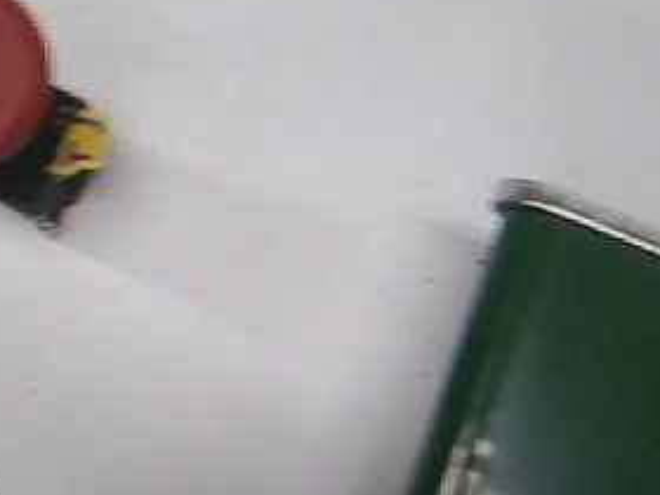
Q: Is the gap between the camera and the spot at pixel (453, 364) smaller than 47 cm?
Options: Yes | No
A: Yes
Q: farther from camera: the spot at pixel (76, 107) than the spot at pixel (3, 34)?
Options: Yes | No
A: Yes
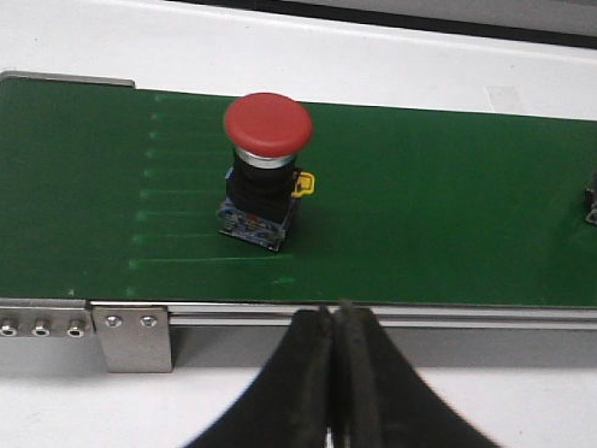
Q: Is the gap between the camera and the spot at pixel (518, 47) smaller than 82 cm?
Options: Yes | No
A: Yes
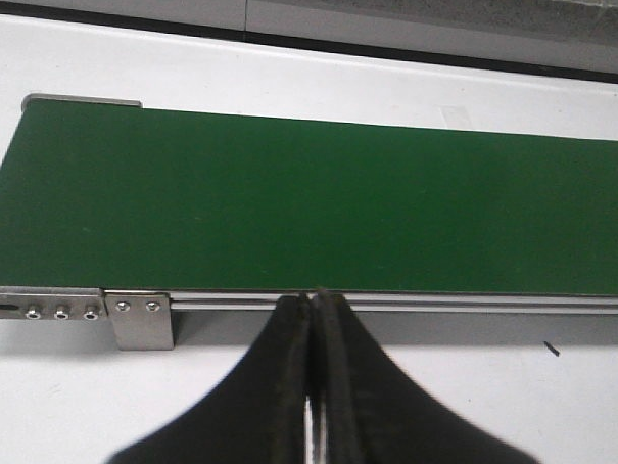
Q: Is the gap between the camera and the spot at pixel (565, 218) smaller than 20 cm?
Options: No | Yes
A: No
